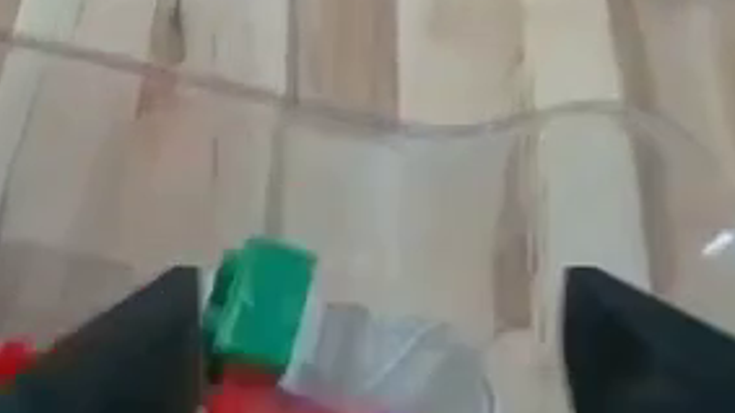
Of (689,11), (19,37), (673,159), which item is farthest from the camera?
(689,11)

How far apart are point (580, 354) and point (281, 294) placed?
0.398ft

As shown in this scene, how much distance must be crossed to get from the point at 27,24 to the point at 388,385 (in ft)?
0.54

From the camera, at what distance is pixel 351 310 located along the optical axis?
0.26 meters

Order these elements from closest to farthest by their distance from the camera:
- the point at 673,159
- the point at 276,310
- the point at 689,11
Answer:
the point at 276,310 < the point at 673,159 < the point at 689,11

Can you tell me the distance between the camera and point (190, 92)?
10.81 inches

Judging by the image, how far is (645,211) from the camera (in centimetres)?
30.2

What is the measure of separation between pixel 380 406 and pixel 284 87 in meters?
0.11

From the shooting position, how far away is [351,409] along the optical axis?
242 mm

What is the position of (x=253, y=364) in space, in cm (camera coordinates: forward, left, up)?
(20.4, 2.8, -3.8)

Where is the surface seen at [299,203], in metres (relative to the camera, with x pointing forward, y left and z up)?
(0.267, 0.022, 0.001)

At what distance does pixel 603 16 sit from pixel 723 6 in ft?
0.20

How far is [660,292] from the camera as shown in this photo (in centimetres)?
28.8

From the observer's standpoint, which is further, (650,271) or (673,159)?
(673,159)

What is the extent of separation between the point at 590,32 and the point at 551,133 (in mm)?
55

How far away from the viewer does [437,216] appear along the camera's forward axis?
10.95 inches

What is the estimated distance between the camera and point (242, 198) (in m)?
0.26

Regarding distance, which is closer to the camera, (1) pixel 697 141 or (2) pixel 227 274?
(2) pixel 227 274

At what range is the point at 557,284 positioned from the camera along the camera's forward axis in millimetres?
279

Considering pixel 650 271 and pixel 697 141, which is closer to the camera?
pixel 650 271

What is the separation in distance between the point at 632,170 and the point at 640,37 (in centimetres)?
6.4

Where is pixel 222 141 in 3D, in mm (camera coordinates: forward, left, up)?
(269, 47, 21)

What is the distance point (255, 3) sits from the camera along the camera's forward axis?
0.977 ft
